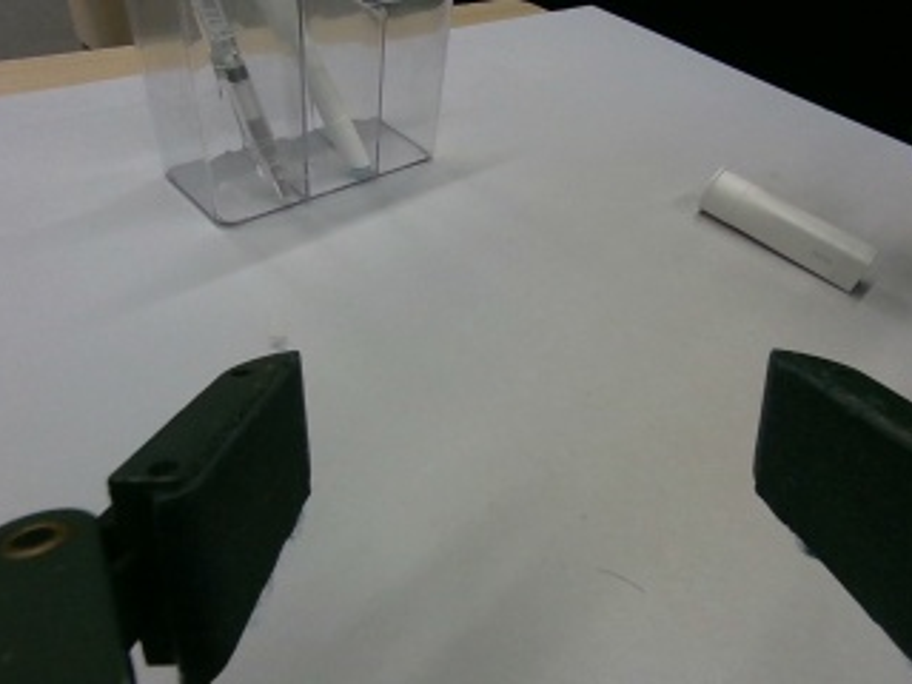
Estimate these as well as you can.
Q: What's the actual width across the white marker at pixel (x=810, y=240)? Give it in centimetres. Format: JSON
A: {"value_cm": 2.2}
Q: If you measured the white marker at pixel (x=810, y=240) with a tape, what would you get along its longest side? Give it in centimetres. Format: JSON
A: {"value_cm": 8.7}
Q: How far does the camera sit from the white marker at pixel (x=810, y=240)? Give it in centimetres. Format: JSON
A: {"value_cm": 30.8}
